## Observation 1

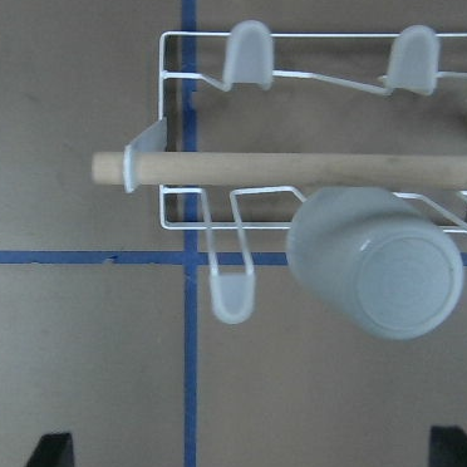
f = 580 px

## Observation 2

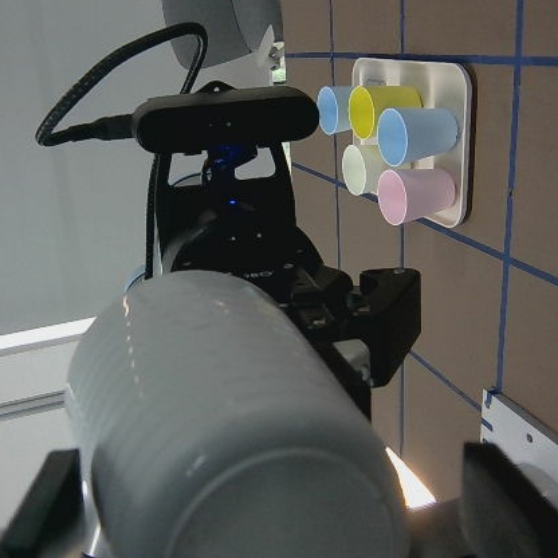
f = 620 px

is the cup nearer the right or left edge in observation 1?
right
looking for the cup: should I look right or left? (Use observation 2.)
right
